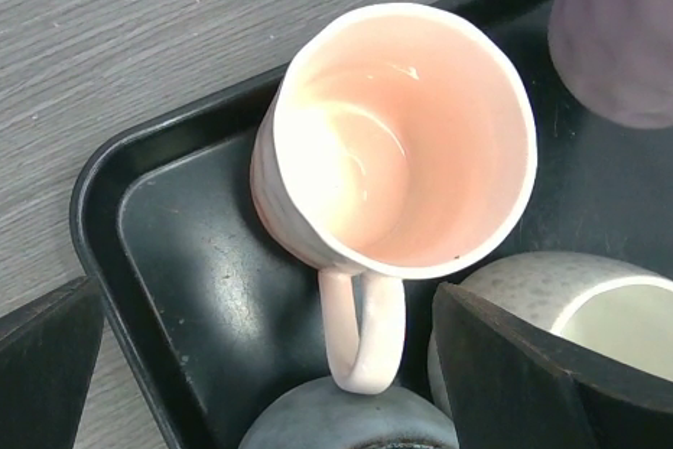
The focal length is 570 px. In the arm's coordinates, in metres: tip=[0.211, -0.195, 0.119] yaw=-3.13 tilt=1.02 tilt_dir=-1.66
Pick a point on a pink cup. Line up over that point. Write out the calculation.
Pink cup: pixel (405, 139)
Spot straight below the gripper: (229, 295)
Offset right in the image ≈ 0.076 m
Offset up in the image ≈ 0.070 m
Image right, in the arm's axes = (cos(yaw), sin(yaw)) = (cos(-3.13), sin(-3.13)) = (-1.000, -0.012)
Image up, in the arm's axes = (-sin(yaw), cos(yaw)) = (0.012, -1.000)
Move = offset right · image right + offset up · image up = 0.076 · (-1.000, -0.012) + 0.070 · (0.012, -1.000) = (-0.075, -0.071) m
Target = tip + move = (0.211, -0.195) + (-0.075, -0.071) = (0.136, -0.266) m
Distance to move = √((-0.075)² + (-0.071)²) = 0.103 m
Lined up before the move (within 0.02 m)? 0.103 ≥ 0.02, so no
